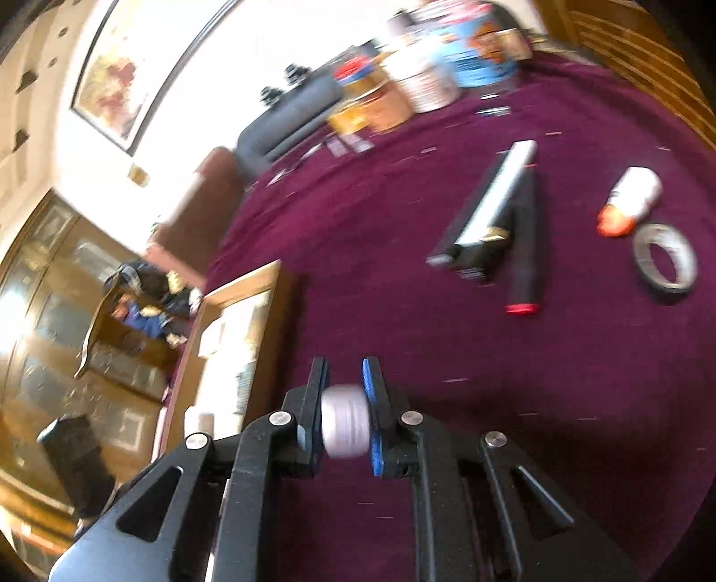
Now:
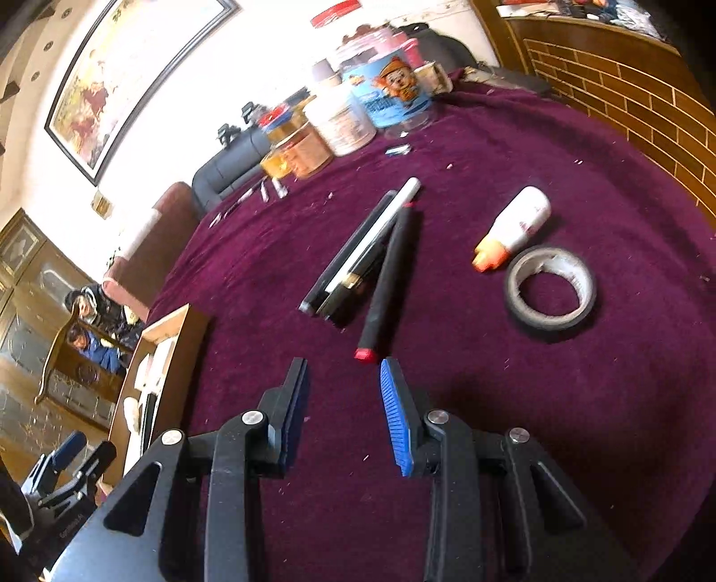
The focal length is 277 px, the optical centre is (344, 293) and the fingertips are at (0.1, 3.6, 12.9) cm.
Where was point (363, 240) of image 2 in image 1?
[489, 196]
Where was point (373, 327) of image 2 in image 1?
[526, 281]
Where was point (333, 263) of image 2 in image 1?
[462, 217]
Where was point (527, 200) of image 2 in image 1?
[639, 176]
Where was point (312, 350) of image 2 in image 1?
[446, 305]
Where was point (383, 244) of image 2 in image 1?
[513, 201]
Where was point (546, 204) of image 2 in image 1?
[658, 182]
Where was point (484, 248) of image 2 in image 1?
[607, 215]
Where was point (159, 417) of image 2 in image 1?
[255, 380]
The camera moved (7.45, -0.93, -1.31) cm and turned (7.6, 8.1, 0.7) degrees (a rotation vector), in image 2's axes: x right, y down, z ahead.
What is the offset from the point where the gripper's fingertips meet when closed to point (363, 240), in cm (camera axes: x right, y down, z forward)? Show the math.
Match in image 1: (489, 196)
Lens distortion: too large to triangulate
Estimated depth ≈ 23.8 cm
Right of the camera ≈ 1.7 cm
Down from the camera ≈ -4.7 cm
Offset = (right, down, depth) - fingertips = (1.7, -4.7, 23.8) - (0.1, 3.6, 12.9) = (1.6, -8.3, 10.9) cm
Would closing now pinch that exact spot? no
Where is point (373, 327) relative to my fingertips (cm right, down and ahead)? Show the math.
Match in image 1: (526, 281)
Lens distortion: too large to triangulate
Estimated depth ≈ 18.0 cm
Right of the camera = (x - centre x) * depth / focal length = (373 - 344) * 18.0 / 277 = 1.9 cm
Down from the camera = (y - centre y) * depth / focal length = (327 - 293) * 18.0 / 277 = 2.2 cm
Offset = (right, down, depth) - fingertips = (1.9, 2.2, 18.0) - (0.1, 3.6, 12.9) = (1.8, -1.4, 5.1) cm
Would closing now pinch that exact spot? no
